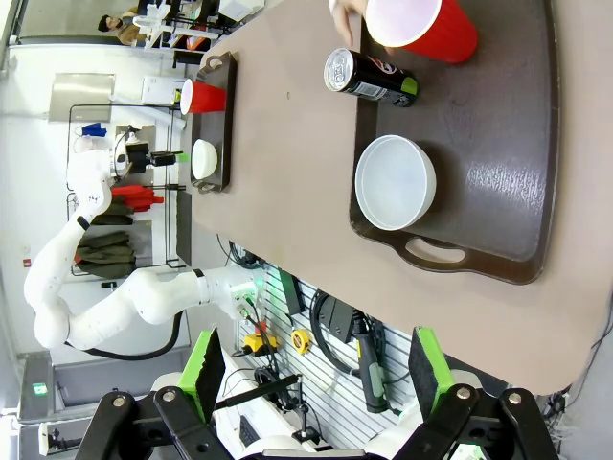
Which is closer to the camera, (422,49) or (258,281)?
(422,49)

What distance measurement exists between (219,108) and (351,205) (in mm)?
563

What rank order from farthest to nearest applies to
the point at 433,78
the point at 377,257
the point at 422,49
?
the point at 377,257, the point at 433,78, the point at 422,49

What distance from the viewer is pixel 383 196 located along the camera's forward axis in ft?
1.488

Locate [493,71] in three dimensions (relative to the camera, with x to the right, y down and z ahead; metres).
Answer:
(0.207, -0.189, 0.325)

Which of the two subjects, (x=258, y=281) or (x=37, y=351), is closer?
(x=258, y=281)

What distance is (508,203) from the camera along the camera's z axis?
1.103 feet

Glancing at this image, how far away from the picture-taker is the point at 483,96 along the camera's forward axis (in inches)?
13.44

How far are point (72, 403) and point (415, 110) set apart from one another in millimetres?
4882

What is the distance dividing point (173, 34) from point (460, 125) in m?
3.196

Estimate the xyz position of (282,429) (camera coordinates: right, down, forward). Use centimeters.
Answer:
(-8.6, 56.4, 91.7)

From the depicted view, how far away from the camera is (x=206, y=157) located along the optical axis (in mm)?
890

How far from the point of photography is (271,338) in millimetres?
1060

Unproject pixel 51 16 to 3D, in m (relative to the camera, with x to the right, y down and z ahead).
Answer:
(-2.899, -2.467, 2.490)

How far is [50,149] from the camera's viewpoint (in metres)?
3.014

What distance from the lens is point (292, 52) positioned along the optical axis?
24.84 inches

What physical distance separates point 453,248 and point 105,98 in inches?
161.04

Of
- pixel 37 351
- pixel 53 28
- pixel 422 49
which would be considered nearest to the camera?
pixel 422 49

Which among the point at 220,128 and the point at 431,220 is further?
the point at 220,128

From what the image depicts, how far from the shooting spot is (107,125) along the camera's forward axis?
3.361 meters

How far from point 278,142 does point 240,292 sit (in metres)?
0.552

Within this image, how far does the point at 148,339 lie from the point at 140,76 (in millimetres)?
3287

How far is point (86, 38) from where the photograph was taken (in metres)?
2.826
